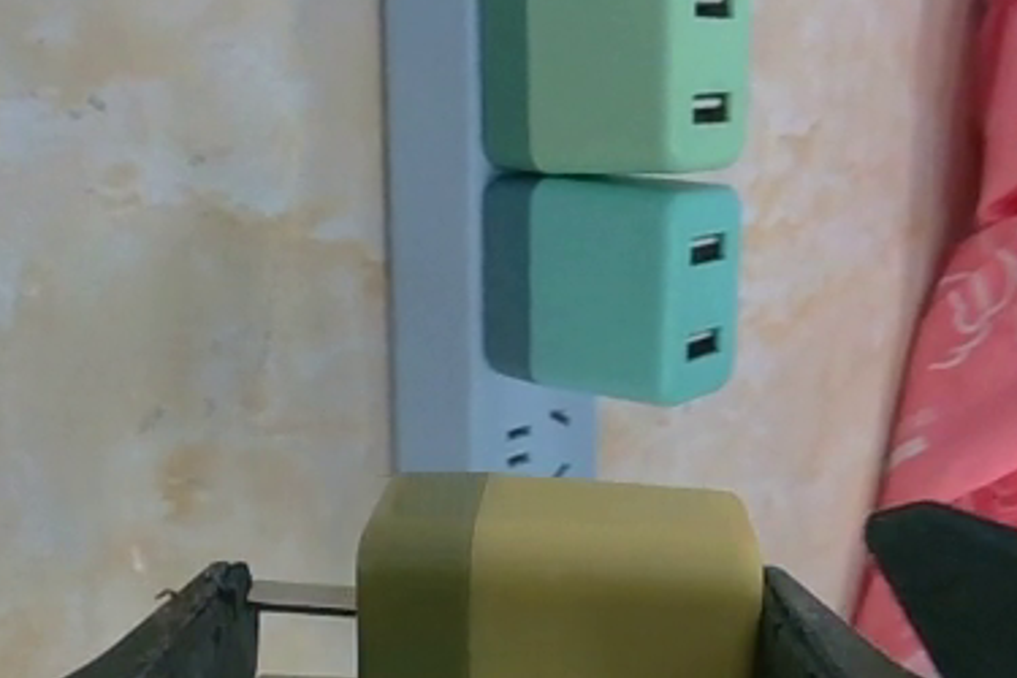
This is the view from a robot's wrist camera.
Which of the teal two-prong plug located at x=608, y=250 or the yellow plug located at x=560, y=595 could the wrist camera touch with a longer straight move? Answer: the teal two-prong plug
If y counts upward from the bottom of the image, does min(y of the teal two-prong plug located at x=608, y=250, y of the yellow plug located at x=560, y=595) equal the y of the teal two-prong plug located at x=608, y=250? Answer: no
